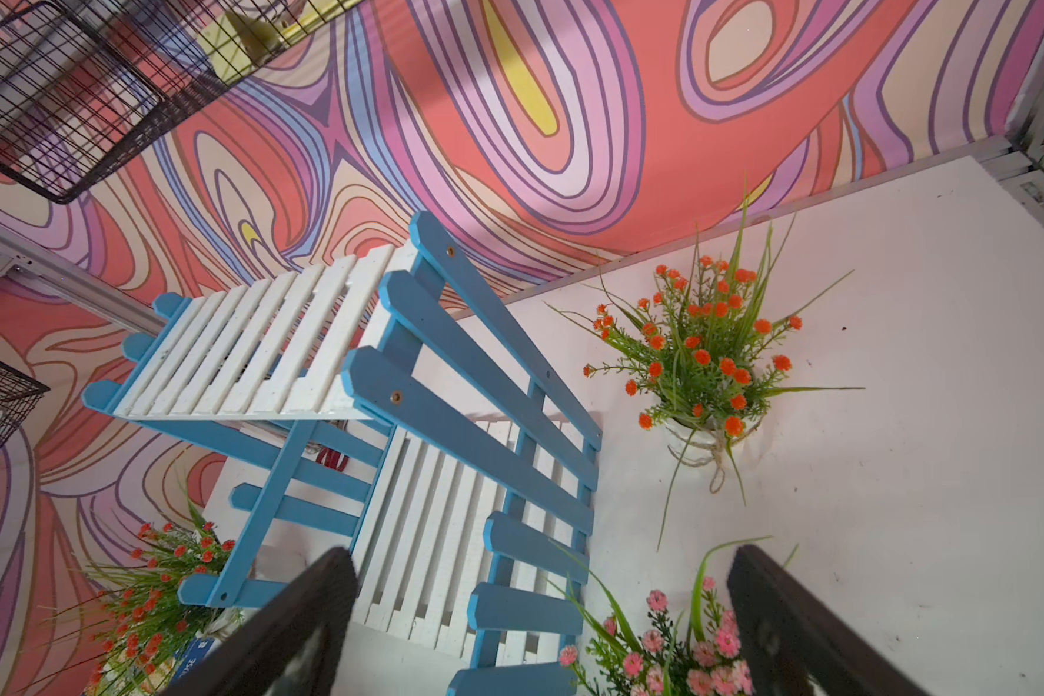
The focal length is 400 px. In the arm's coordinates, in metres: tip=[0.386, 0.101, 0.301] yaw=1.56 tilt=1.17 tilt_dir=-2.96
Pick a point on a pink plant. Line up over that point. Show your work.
Pink plant: pixel (633, 662)
Where the gripper would land: (667, 625)
Error right in the picture ≈ -0.018 m
Error up in the picture ≈ -0.014 m
Picture right, in the arm's axes = (cos(yaw), sin(yaw)) = (cos(1.56), sin(1.56)) = (0.011, 1.000)
Picture up, in the arm's axes = (-sin(yaw), cos(yaw)) = (-1.000, 0.011)
Move = error right * picture right + error up * picture up = -0.018 * (0.011, 1.000) + (-0.014) * (-1.000, 0.011) = (0.014, -0.018) m
Target = tip + move = (0.386, 0.101) + (0.014, -0.018) = (0.400, 0.083) m
Length of the move = sqrt(0.014^2 + (-0.018)^2) = 0.023 m
Already lined up (within 0.02 m)? 0.023 >= 0.02, so no
